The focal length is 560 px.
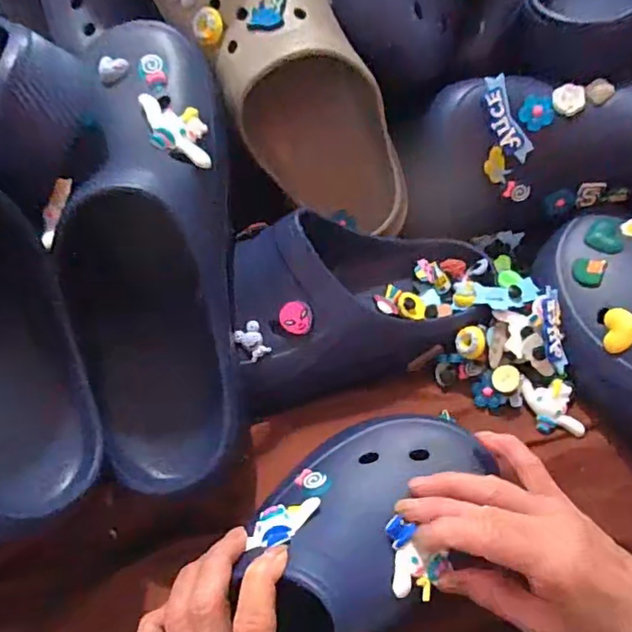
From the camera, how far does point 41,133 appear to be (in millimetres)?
327

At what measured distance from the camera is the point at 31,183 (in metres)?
0.33

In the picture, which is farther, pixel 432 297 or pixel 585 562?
pixel 432 297

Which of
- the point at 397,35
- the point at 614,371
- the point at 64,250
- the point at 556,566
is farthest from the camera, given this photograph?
the point at 397,35

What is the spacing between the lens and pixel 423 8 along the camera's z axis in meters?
0.43

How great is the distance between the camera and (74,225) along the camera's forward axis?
12.81 inches

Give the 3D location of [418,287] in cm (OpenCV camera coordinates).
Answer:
(8.5, -2.0, 45.9)

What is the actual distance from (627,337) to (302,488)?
9.97 inches

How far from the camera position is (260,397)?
39.9 centimetres

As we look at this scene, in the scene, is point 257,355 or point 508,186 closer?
point 257,355

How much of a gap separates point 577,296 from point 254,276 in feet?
0.80

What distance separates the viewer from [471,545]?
0.27 m

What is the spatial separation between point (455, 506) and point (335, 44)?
1.080 ft

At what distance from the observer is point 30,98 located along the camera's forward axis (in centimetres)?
31.9

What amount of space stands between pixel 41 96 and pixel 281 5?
18.4cm

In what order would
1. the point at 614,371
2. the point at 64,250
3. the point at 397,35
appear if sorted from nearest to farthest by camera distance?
1. the point at 64,250
2. the point at 614,371
3. the point at 397,35

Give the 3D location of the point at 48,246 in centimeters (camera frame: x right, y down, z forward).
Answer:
(-14.4, -3.4, 32.0)

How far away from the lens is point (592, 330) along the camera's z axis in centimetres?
40.3

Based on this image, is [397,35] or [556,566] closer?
[556,566]

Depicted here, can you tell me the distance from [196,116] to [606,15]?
0.990 feet

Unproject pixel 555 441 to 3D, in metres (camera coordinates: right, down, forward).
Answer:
(0.183, 0.097, 0.404)

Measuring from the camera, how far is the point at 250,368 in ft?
1.30

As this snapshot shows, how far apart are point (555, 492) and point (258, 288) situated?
0.24m
